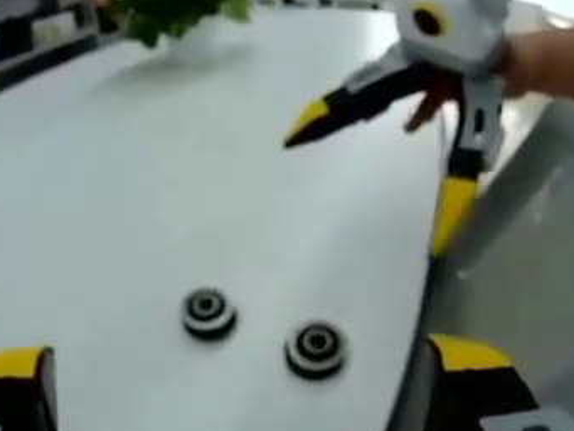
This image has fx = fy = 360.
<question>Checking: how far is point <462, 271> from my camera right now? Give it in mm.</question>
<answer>312</answer>
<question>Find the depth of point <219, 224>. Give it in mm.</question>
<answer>366</answer>
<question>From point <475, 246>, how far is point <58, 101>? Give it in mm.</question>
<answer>860</answer>
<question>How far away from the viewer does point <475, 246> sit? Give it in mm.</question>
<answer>301</answer>
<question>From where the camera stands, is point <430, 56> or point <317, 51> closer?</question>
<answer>point <430, 56></answer>
